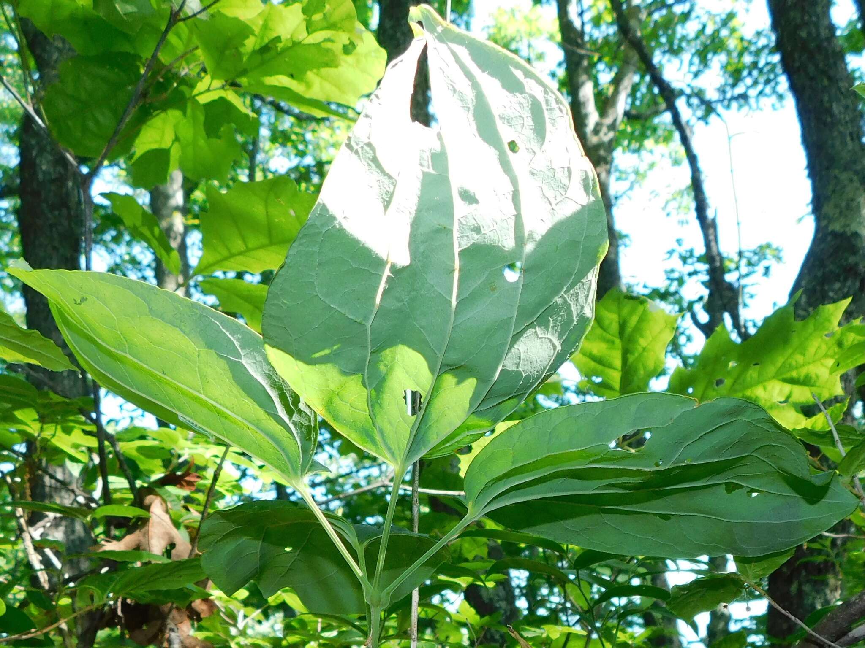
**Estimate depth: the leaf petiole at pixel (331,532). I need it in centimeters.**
25.8 centimeters

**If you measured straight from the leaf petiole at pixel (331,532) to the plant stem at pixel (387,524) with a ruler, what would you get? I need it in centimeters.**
1.7 centimeters

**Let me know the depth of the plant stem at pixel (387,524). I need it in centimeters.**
25.4 centimeters

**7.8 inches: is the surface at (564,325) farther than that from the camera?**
Yes

